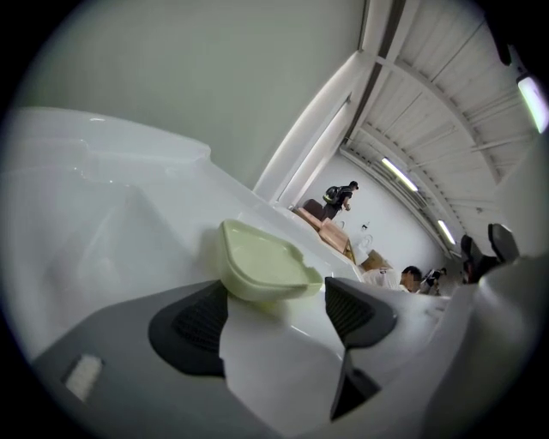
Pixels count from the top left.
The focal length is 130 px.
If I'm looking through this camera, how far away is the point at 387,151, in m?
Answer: 2.40 m
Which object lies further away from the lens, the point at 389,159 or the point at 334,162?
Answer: The point at 334,162
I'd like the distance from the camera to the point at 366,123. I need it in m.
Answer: 2.24 m
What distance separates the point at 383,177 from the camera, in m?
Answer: 3.49 m
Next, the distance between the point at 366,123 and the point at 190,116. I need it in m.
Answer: 3.58 m
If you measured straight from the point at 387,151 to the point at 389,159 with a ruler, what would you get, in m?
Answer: 0.28 m
